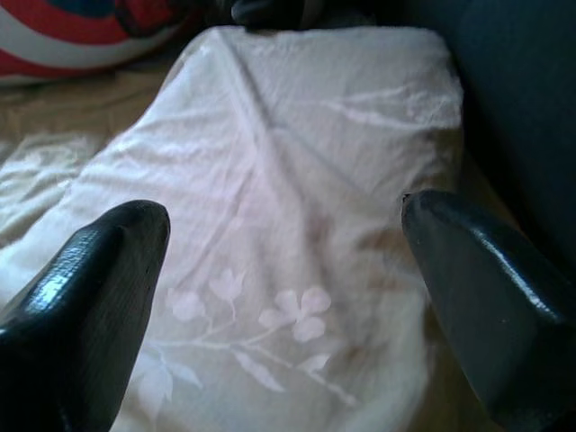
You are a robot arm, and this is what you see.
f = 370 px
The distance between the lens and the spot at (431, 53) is 42.7 cm.
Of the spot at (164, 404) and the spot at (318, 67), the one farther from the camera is the spot at (318, 67).
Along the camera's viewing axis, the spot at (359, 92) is 38.3 cm out.
